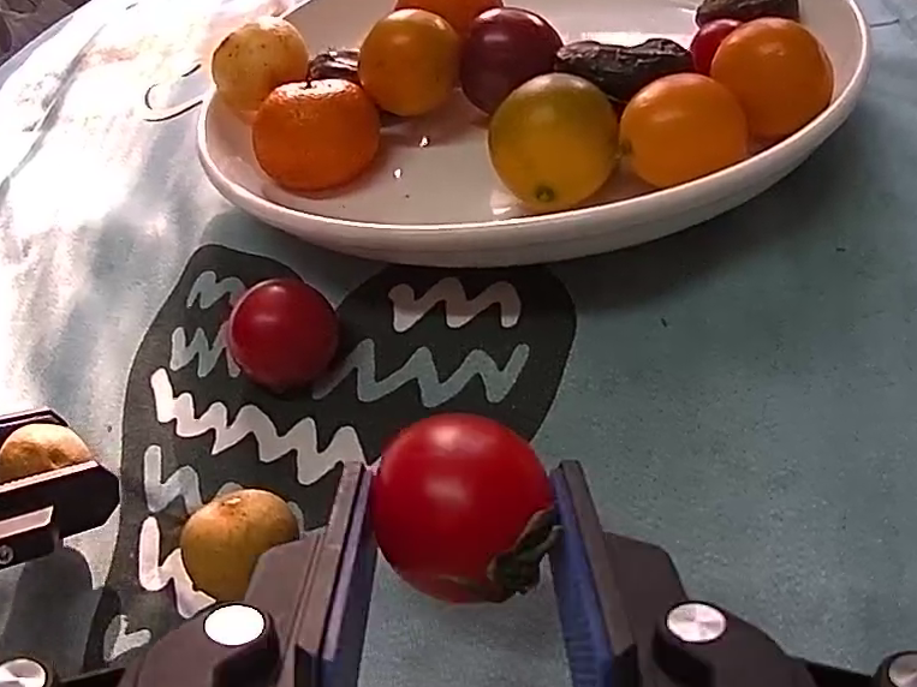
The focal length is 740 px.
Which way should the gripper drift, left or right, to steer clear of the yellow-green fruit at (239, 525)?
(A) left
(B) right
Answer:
B
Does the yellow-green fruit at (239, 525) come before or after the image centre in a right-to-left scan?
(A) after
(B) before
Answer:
A
